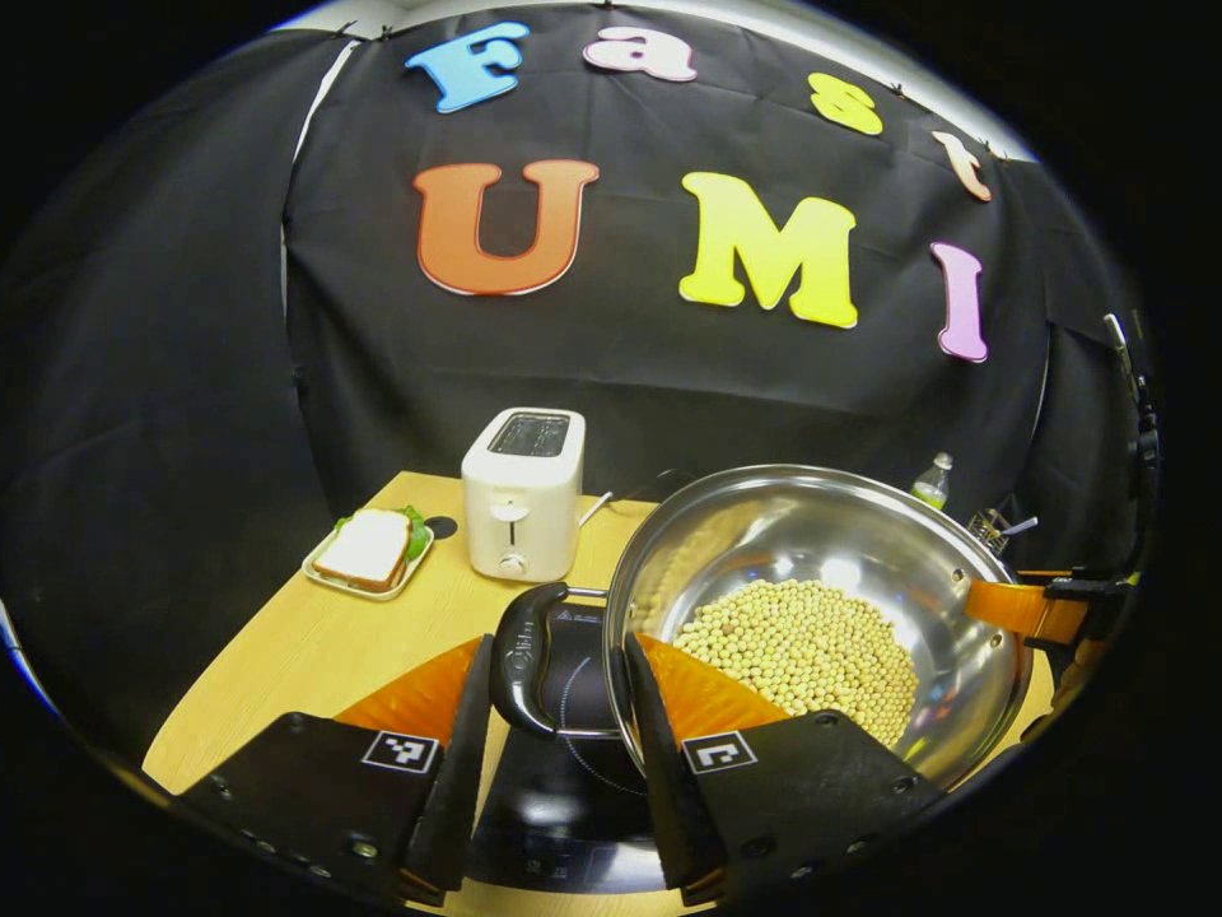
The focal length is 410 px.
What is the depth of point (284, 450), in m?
0.595
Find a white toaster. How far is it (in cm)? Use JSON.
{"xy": [521, 462], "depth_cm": 39.4}
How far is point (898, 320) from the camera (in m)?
0.525
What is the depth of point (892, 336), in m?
0.543
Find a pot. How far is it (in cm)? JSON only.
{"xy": [775, 524], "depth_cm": 21.6}
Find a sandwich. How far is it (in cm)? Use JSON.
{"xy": [363, 558], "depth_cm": 39.4}
